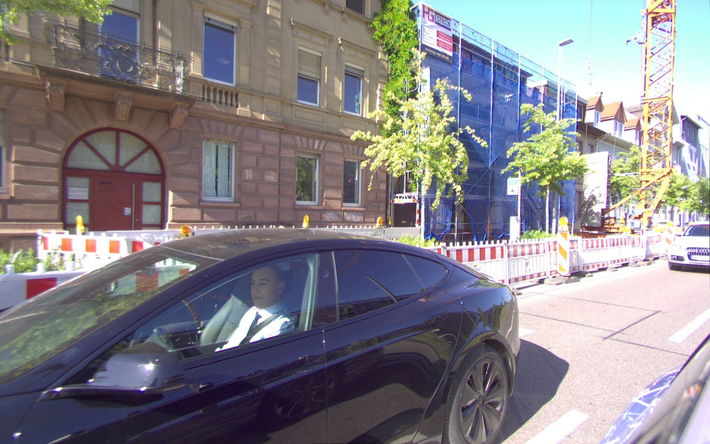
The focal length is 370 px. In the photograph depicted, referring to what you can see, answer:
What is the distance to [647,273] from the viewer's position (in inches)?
429

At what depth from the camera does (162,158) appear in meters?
11.0

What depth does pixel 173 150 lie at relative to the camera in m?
10.6

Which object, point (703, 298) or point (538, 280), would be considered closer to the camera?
point (703, 298)

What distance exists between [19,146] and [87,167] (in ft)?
5.16

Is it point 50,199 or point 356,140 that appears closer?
point 50,199

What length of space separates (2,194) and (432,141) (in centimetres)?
1093

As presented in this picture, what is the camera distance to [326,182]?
548 inches

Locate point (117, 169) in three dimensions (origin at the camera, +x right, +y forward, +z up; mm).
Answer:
(-6619, 10441, 1312)

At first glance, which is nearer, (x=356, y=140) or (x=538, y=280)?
(x=538, y=280)

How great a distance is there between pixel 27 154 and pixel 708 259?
18835 mm

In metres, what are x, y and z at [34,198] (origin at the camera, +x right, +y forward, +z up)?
(-7.54, 8.78, 0.44)

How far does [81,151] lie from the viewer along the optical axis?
9.95 meters

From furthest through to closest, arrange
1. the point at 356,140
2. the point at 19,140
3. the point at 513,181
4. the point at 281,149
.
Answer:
the point at 513,181 → the point at 356,140 → the point at 281,149 → the point at 19,140

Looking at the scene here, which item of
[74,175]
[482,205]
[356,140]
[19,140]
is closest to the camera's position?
[19,140]

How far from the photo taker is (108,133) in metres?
10.3

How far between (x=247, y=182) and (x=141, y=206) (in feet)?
10.3

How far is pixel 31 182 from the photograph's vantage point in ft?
28.8

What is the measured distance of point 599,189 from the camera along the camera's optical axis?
20.0 meters

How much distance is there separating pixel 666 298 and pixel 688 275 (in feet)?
15.8

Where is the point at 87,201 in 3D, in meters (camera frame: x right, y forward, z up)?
(-7.18, 10.03, 0.44)

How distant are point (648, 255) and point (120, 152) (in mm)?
18823

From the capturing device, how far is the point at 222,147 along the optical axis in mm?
12024
